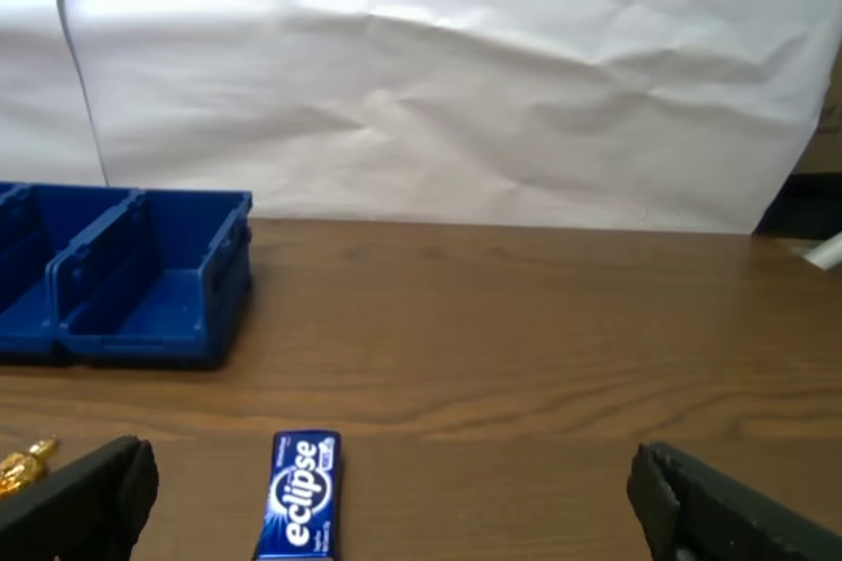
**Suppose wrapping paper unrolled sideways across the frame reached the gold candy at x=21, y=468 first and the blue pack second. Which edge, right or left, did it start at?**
left

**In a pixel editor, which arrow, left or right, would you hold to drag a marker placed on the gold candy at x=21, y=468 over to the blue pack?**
right

